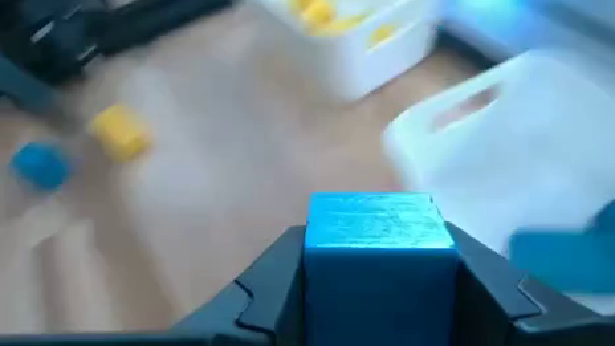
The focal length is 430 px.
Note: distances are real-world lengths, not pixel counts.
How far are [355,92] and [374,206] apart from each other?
0.305 meters

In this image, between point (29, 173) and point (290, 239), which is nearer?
point (290, 239)

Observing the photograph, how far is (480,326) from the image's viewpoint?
7.0cm

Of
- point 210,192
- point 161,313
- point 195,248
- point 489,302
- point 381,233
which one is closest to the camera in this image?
point 489,302

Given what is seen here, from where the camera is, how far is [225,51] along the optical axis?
487 millimetres

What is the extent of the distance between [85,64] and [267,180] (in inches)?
10.98

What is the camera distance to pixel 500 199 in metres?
0.312

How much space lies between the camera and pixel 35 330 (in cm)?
31.0

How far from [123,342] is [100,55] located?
543 mm

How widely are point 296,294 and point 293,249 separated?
0.013m

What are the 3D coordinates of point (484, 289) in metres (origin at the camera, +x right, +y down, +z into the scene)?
(0.029, 0.019, 0.070)

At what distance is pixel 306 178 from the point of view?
35.7cm

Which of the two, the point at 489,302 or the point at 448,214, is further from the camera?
the point at 448,214

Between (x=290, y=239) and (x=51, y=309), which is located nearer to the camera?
(x=290, y=239)

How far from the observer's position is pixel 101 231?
0.356 metres

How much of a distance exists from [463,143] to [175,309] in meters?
0.238

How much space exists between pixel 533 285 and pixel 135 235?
1.076ft

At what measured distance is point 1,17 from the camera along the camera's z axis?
17.28 inches

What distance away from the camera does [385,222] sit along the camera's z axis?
9.3 cm

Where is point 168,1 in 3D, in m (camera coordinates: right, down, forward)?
(-0.174, -0.216, 0.546)

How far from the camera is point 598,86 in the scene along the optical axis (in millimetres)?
262

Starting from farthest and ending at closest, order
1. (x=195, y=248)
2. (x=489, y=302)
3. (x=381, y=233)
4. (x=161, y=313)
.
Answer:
(x=195, y=248), (x=161, y=313), (x=381, y=233), (x=489, y=302)

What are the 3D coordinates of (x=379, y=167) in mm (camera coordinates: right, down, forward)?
(60, -4, 351)
